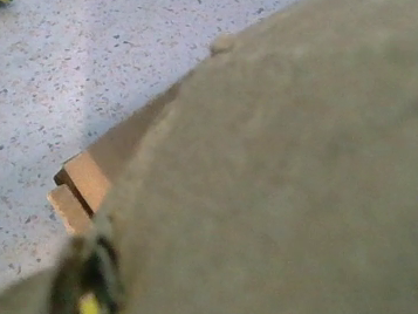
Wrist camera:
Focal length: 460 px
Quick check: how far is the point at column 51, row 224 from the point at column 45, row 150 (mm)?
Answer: 46 mm.
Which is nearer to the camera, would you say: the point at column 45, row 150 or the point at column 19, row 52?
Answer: The point at column 45, row 150.
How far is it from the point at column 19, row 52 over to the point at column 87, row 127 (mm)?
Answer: 84 mm.
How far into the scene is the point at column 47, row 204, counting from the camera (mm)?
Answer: 237 mm.
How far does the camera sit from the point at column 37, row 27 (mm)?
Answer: 316 mm.
